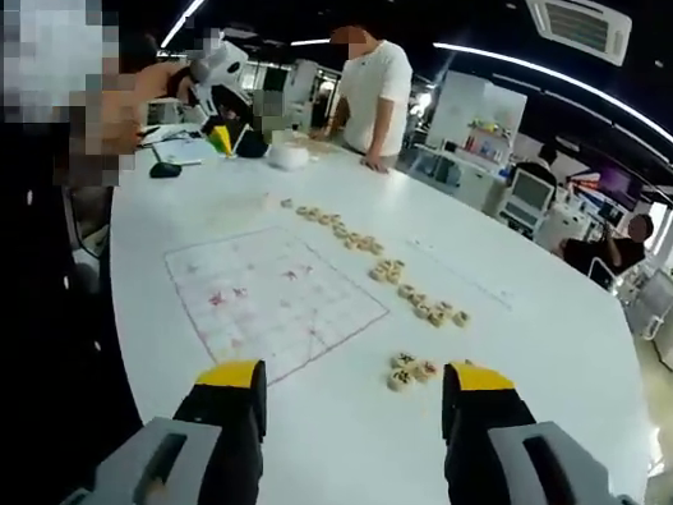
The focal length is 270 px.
What is the depth value of point (178, 133) (mm)?
1056
how far is point (156, 256) from point (427, 161) in real life
[mm]
4458
How much further away from here is point (280, 76) than point (247, 316) (mm)?
4602
